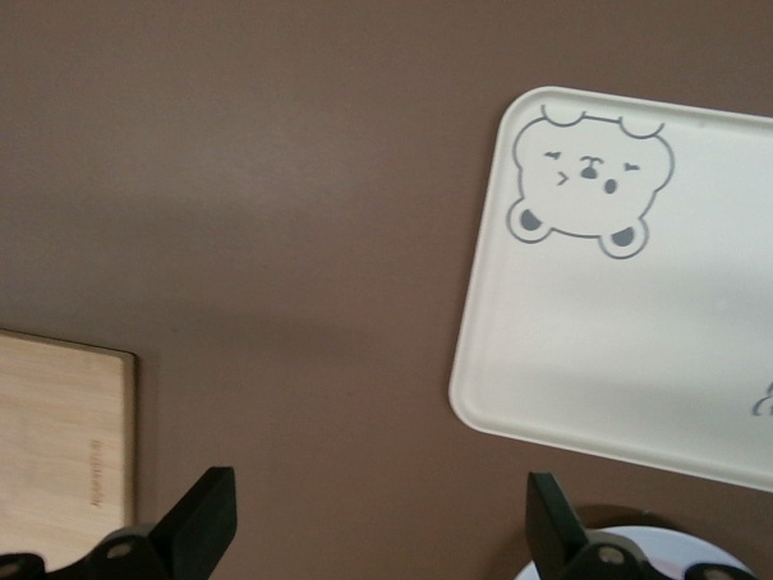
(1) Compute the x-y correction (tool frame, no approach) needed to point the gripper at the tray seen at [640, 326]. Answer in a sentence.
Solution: Lining up the fingers on the tray seen at [640, 326] means moving them 18.5 cm right and 3.2 cm up.
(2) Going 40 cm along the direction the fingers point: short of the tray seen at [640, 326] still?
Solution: No.
